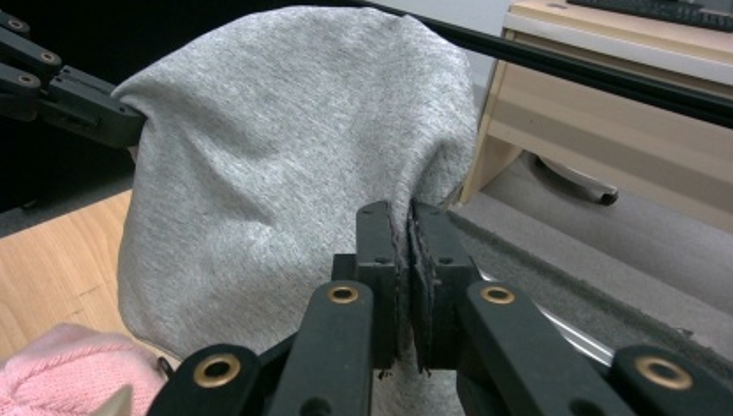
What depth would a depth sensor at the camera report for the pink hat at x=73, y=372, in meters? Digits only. 0.145
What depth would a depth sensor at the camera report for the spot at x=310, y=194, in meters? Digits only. 0.162
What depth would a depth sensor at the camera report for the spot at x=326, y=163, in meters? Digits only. 0.164
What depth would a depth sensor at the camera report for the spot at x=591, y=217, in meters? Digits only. 1.529
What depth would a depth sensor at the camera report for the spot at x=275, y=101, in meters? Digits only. 0.176
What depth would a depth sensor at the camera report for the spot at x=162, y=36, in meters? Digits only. 1.257
